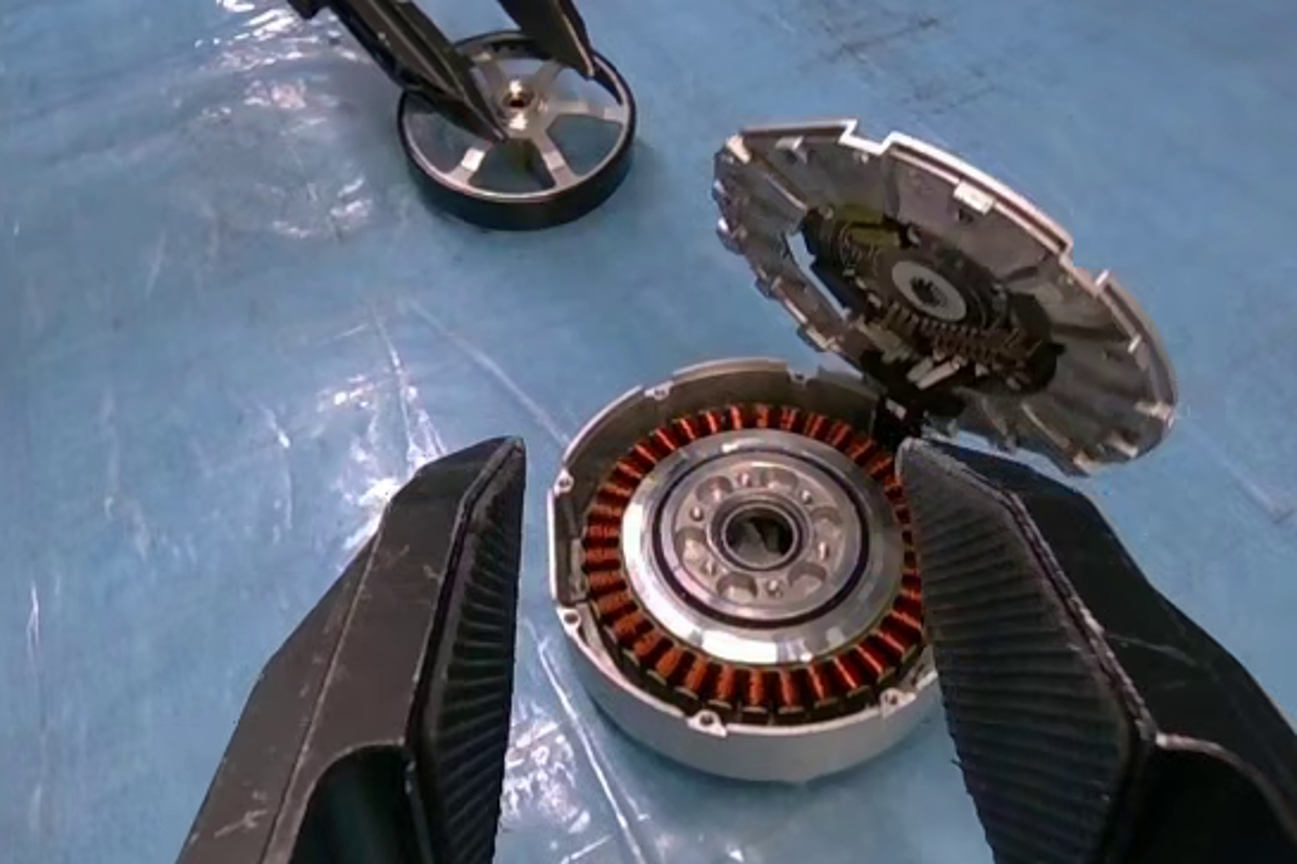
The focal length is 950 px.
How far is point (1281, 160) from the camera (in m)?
0.317
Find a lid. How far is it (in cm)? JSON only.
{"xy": [910, 267], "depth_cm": 16.7}
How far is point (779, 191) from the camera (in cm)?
17.8
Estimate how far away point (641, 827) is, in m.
0.184
